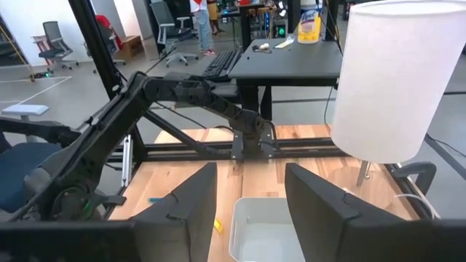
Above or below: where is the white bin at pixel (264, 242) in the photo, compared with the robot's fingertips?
In the photo, the white bin at pixel (264, 242) is below the robot's fingertips.

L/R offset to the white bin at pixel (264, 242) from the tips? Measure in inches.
From here, 2.4 inches right.

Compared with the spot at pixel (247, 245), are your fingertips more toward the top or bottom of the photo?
The fingertips are closer to the top edge than the spot at pixel (247, 245).

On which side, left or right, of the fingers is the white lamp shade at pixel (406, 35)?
My answer: right.

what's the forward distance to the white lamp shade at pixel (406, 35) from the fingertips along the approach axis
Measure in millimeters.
Still 231 millimeters.

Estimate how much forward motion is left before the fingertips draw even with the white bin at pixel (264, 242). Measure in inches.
The white bin at pixel (264, 242) is 11.2 inches ahead.

